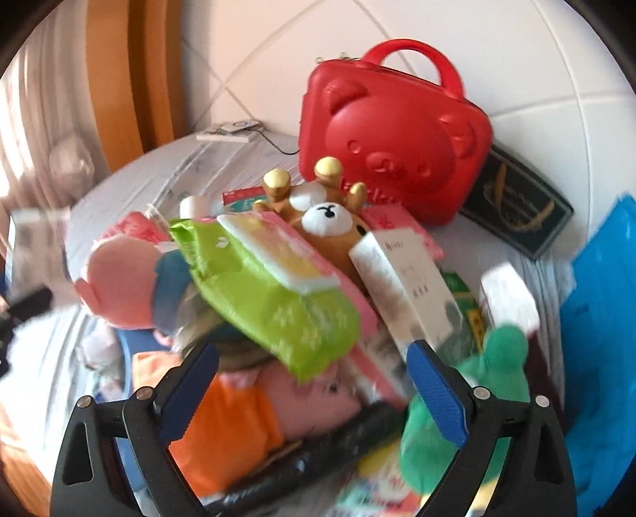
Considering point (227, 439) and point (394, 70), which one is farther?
point (394, 70)

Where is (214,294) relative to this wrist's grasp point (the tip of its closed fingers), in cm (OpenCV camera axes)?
(-5.8, -2.3, 0.4)

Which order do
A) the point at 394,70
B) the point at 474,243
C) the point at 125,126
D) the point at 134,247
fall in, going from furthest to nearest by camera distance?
the point at 125,126 → the point at 474,243 → the point at 394,70 → the point at 134,247

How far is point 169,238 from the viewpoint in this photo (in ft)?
0.894

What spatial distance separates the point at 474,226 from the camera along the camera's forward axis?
431 mm

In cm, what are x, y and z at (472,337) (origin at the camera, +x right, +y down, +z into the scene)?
(17.1, 7.1, 21.8)

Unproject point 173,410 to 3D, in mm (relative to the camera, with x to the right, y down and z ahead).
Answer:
(-46, 46, 61)

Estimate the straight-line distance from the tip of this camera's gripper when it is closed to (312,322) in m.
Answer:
0.009

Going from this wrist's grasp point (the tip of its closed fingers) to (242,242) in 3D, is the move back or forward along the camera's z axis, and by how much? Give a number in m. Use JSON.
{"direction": "forward", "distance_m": 0.025}

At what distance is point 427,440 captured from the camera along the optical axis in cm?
10.5

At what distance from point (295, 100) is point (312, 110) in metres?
0.277

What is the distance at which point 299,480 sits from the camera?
0.422 ft

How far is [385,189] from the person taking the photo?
0.342m

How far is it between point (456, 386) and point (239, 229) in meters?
0.154

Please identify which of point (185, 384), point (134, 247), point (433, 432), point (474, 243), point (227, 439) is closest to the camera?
point (185, 384)

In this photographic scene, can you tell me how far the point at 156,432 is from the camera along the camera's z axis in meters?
0.047

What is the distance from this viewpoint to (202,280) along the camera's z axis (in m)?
0.140

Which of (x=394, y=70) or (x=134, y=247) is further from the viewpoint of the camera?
(x=394, y=70)

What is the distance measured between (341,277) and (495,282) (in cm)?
18.1

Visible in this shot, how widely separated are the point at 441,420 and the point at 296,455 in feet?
0.403

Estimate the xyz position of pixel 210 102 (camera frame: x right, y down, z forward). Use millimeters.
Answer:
(-299, -490, 543)

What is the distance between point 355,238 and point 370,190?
0.515ft

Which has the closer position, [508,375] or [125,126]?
[508,375]

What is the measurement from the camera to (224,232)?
0.161 meters

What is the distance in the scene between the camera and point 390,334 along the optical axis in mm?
214

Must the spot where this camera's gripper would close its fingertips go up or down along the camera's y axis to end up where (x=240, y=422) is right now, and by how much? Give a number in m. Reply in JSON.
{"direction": "down", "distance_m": 0.067}

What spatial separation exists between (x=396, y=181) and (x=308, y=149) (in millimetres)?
142
